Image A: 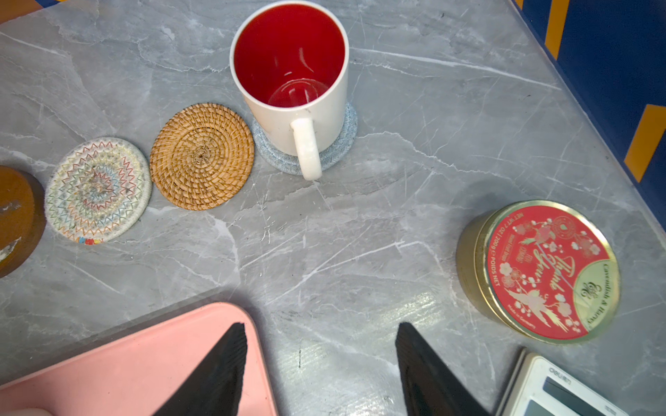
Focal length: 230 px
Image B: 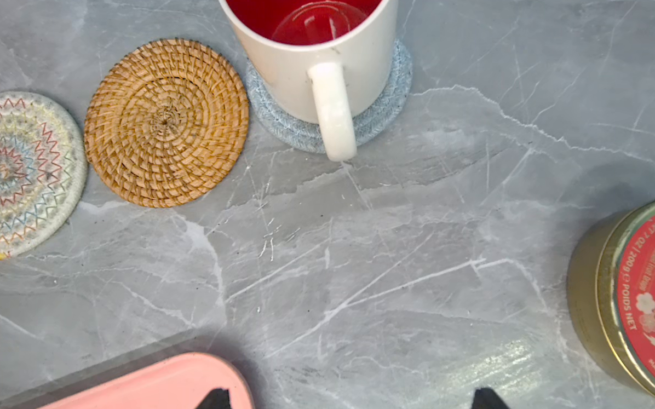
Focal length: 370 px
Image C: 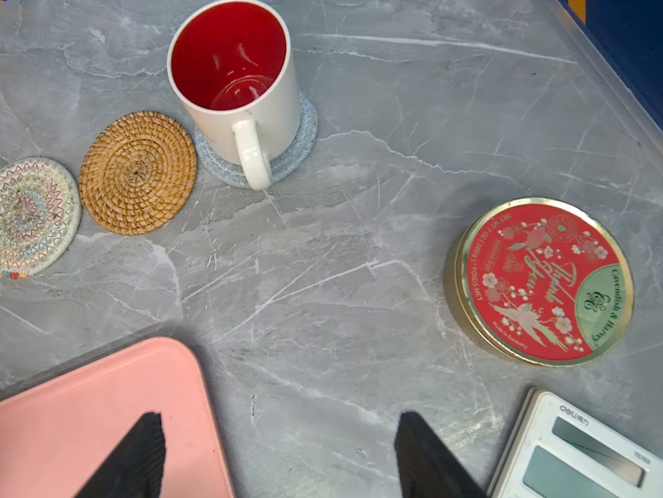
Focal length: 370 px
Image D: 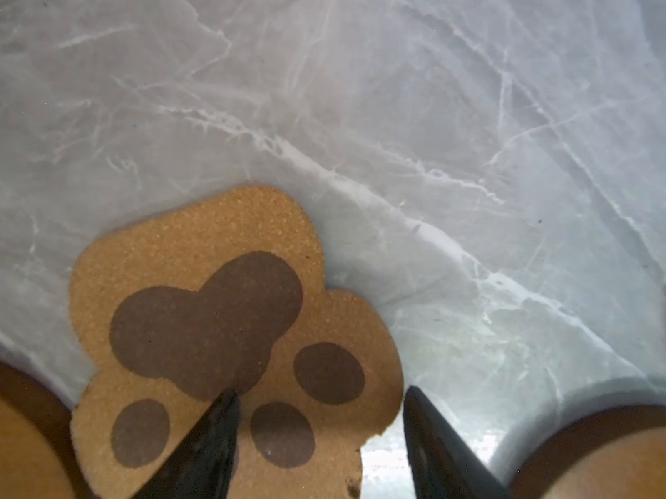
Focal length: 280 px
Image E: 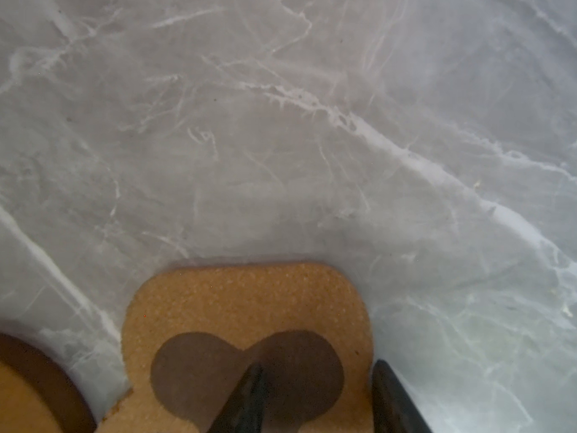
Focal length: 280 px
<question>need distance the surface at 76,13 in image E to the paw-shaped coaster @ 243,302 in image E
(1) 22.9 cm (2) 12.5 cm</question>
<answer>2</answer>
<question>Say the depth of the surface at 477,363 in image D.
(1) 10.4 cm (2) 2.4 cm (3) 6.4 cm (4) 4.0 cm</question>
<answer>1</answer>
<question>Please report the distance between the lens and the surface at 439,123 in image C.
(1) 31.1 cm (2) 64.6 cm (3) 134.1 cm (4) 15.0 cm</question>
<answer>1</answer>
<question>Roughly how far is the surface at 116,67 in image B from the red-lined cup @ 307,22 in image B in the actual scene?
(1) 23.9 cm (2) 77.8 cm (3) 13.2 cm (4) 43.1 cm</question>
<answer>3</answer>
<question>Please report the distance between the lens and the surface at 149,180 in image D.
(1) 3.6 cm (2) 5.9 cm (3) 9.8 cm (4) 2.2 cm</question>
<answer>3</answer>
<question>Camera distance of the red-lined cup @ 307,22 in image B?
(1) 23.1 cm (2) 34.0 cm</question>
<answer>1</answer>
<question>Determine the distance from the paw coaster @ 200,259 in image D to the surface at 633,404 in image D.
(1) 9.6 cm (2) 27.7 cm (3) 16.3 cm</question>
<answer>3</answer>
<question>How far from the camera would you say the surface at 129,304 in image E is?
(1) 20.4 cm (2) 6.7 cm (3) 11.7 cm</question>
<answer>3</answer>
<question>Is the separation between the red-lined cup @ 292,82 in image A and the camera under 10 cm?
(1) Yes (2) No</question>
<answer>2</answer>
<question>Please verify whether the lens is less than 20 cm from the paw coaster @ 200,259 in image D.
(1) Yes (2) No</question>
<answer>1</answer>
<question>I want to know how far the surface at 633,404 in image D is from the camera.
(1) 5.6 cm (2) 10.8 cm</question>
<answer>2</answer>
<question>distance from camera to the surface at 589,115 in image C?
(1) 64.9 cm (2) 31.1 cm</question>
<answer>2</answer>
